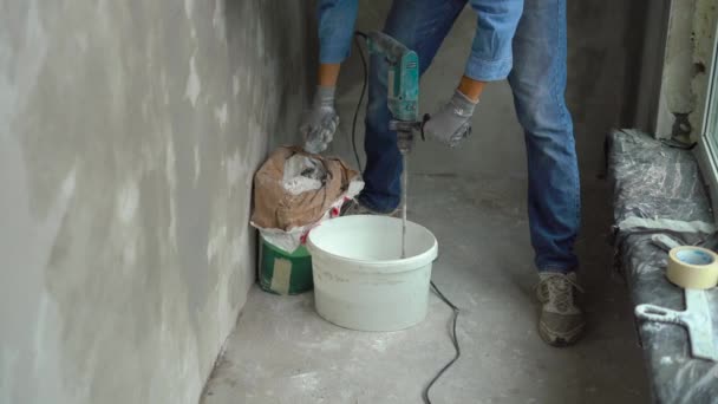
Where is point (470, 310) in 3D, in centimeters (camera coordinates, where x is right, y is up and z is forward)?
(32, -31, 220)

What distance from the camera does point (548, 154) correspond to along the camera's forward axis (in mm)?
2080

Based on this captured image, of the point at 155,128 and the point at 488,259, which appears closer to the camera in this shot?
the point at 155,128

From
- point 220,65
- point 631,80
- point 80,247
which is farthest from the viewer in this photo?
point 631,80

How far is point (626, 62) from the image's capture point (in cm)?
285

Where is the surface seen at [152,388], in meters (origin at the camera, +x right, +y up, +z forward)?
(-0.40, -0.36, 1.49)

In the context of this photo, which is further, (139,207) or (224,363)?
(224,363)

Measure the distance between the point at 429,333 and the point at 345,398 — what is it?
0.37m

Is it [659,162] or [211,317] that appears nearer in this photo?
[211,317]

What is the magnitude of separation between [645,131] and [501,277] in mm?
714

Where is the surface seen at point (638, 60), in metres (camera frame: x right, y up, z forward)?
(1.01, 0.51, 2.80)

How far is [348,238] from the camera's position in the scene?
2.29 m

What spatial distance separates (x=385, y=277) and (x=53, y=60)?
1147 millimetres

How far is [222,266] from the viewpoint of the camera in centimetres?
195

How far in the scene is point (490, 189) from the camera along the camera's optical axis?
2.97 meters

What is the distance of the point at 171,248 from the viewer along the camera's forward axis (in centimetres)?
155

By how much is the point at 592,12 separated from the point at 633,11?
0.14 m

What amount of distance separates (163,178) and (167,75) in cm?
20

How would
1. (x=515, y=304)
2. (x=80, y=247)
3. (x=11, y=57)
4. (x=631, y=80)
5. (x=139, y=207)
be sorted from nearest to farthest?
(x=11, y=57), (x=80, y=247), (x=139, y=207), (x=515, y=304), (x=631, y=80)

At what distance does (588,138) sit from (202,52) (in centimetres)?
178

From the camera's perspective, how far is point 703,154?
2213mm

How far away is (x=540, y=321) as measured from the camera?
6.91ft

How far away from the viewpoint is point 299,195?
2.16 metres
